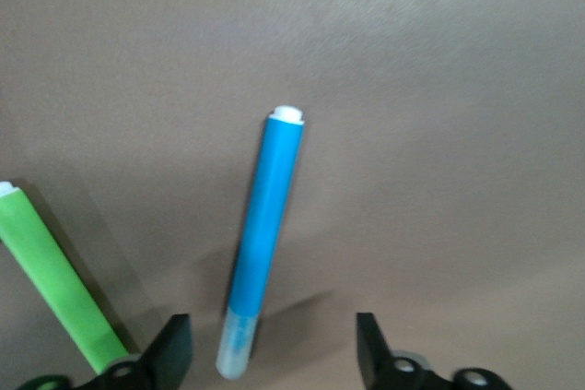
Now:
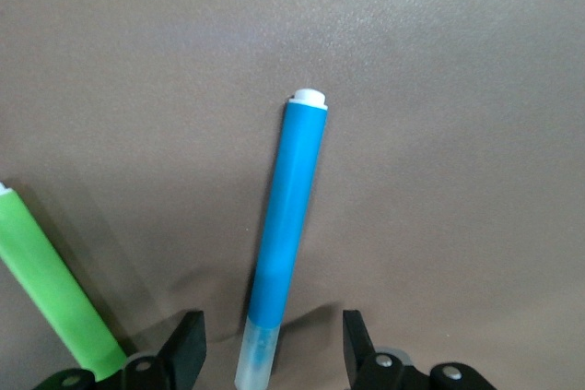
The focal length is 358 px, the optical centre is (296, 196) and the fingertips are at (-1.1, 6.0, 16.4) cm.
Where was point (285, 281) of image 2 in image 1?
[263, 275]
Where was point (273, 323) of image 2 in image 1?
[251, 312]
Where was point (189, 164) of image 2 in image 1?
[179, 169]
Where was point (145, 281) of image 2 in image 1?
[137, 272]
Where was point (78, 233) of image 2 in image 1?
[78, 228]
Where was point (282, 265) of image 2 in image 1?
[260, 260]
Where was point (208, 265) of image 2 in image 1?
[195, 258]
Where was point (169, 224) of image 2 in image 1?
[159, 222]
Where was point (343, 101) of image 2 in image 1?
[319, 116]
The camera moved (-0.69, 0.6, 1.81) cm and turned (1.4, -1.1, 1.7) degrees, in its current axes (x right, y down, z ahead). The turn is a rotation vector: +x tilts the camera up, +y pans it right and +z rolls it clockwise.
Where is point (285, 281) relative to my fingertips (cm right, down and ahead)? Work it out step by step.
In image 1: (263, 275)
Lens distortion: small
With the camera's turn undone = (263, 275) rotated by (-1.4, 1.1, -1.7) degrees = (272, 285)
Shift in x = 272 - 285 = -13 px
Pixels from centre = 272 - 296 = -24 px
Depth = (focal length * move right - pixels from centre * move ahead) / shift = (358 * (-0.69) - (-24) * 1.81) / (-13) = (-247.02 - (-43.44)) / (-13) = -203.58 / (-13) = 15.7 cm
Right of the camera = (x - centre x) * depth / focal length = (285 - 296) * 15.7 / 358 = -0.5 cm
Down from the camera = (y - centre y) * depth / focal length = (281 - 196) * 15.7 / 358 = 3.7 cm
From the fingertips = (right, down, depth) - fingertips = (-0.5, 3.7, 15.7) - (-1.1, 6.0, 16.4) = (0.6, -2.3, -0.7) cm
Would the fingertips close on that exact spot? no
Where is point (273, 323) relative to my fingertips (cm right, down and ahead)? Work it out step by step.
In image 1: (251, 312)
Lens distortion: small
With the camera's turn undone = (251, 312) rotated by (-1.4, 1.1, -1.7) degrees = (261, 323)
Shift in x = 261 - 273 = -12 px
Pixels from centre = 261 - 296 = -35 px
Depth = (focal length * move right - pixels from centre * move ahead) / shift = (358 * (-0.69) - (-35) * 1.81) / (-12) = (-247.02 - (-63.35)) / (-12) = -183.67 / (-12) = 15.3 cm
Right of the camera = (x - centre x) * depth / focal length = (273 - 296) * 15.3 / 358 = -1.0 cm
Down from the camera = (y - centre y) * depth / focal length = (323 - 196) * 15.3 / 358 = 5.4 cm
From the fingertips = (right, down, depth) - fingertips = (-1.0, 5.4, 15.3) - (-1.1, 6.0, 16.4) = (0.1, -0.6, -1.1) cm
Would the fingertips close on that exact spot? yes
